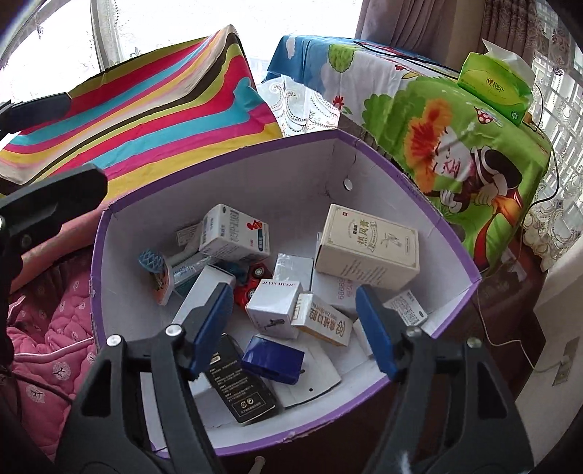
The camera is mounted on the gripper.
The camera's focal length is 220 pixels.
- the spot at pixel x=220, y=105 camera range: 32.6cm
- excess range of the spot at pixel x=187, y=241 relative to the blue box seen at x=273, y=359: 9.3cm
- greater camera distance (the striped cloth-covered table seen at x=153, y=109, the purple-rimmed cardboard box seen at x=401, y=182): The striped cloth-covered table
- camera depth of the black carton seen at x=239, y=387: 15.2cm
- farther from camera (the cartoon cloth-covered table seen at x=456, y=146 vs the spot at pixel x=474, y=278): The cartoon cloth-covered table seen at x=456, y=146
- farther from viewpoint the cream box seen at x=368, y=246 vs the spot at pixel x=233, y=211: The spot at pixel x=233, y=211
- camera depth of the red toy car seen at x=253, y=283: 21.9cm
